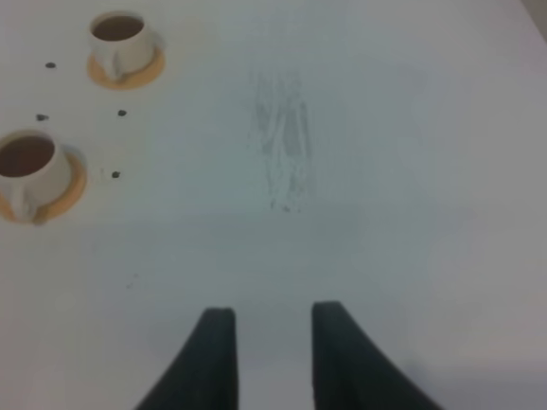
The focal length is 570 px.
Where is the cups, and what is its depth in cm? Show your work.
Pixel: (28, 165)
Opposite edges: (7, 135), (51, 202)
Span in pixels = √((51 − 7)² + (202 − 135)²) = 80 px
Real span ≈ 5.7 cm
Depth = focal length × real span / span in pixels = 570 × 5.7 / 80 = 40.6 cm
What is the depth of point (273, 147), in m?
0.418
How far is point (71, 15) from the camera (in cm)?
54.5
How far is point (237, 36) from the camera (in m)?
0.511
